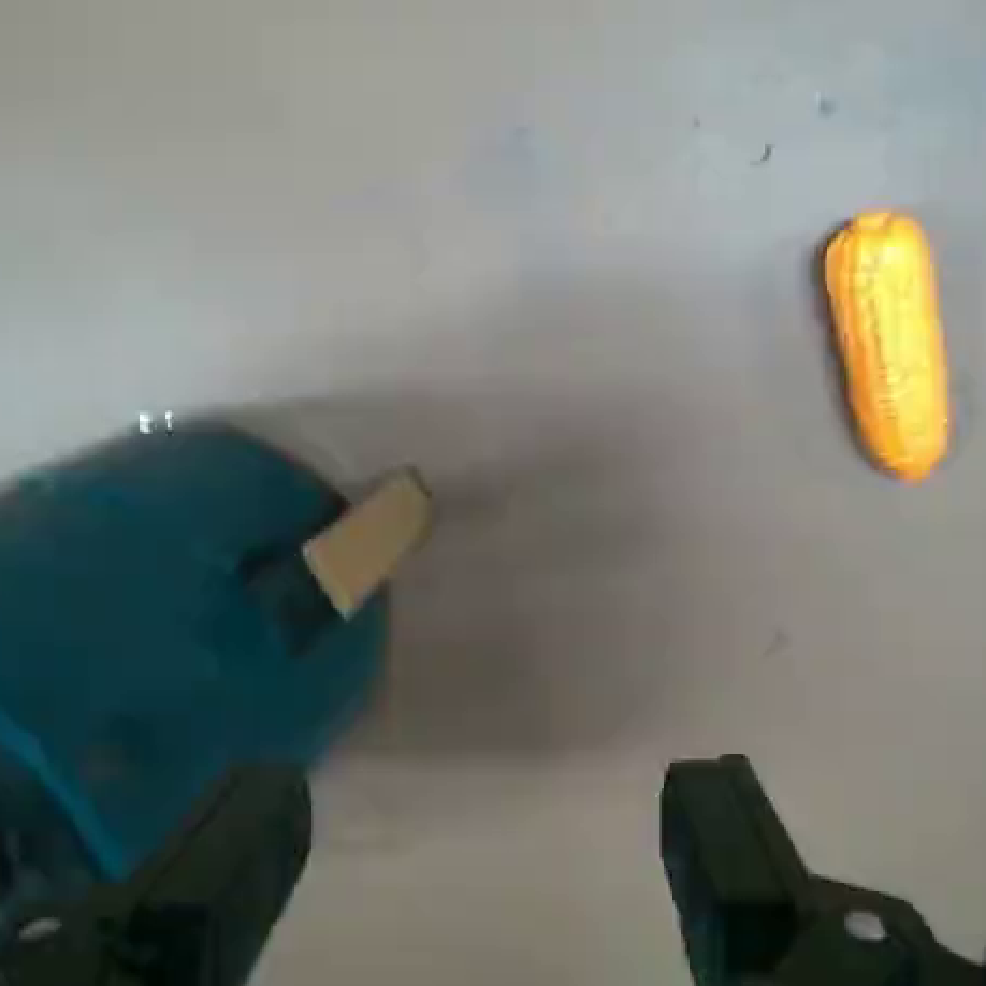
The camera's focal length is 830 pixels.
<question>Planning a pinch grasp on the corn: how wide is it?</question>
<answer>About 0.046 meters across.</answer>
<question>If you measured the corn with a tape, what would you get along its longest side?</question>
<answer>0.133 meters or so.</answer>
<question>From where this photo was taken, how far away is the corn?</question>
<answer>I'd say 0.379 meters.</answer>
